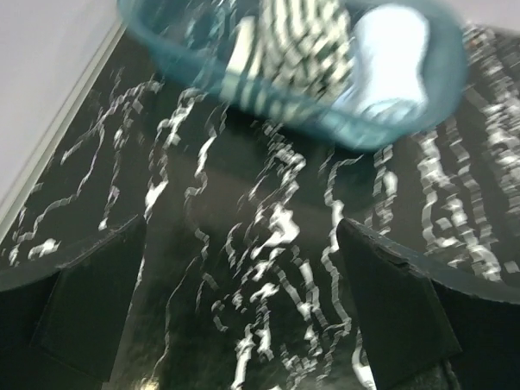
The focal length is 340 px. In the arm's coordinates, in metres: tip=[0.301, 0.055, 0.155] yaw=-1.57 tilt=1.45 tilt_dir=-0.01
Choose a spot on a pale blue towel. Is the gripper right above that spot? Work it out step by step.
Pale blue towel: pixel (385, 92)
Going straight down, the gripper lands at: (229, 310)
Error right in the image ≈ 0.139 m
Error up in the image ≈ 0.183 m
Image right, in the arm's axes = (cos(yaw), sin(yaw)) = (cos(-1.57), sin(-1.57)) = (0.001, -1.000)
Image up, in the arm's axes = (-sin(yaw), cos(yaw)) = (1.000, 0.001)
Move = error right × image right + error up × image up = 0.139 × (0.001, -1.000) + 0.183 × (1.000, 0.001) = (0.183, -0.139) m
New position = tip + move = (0.301, 0.055) + (0.183, -0.139) = (0.484, -0.084) m
Length of the move = √(0.183² + (-0.139)²) = 0.230 m
Lined up (within 0.02 m)? 0.230 ≥ 0.02, so no
